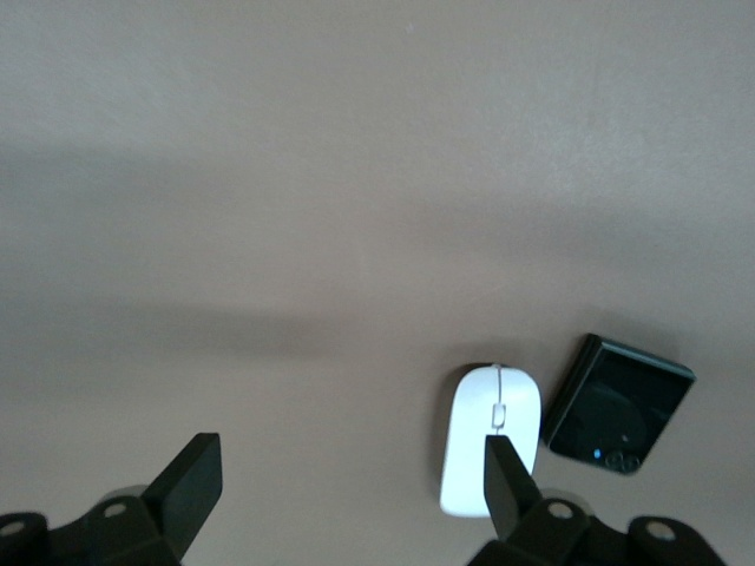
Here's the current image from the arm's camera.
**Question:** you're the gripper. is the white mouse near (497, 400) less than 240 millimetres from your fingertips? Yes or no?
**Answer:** yes

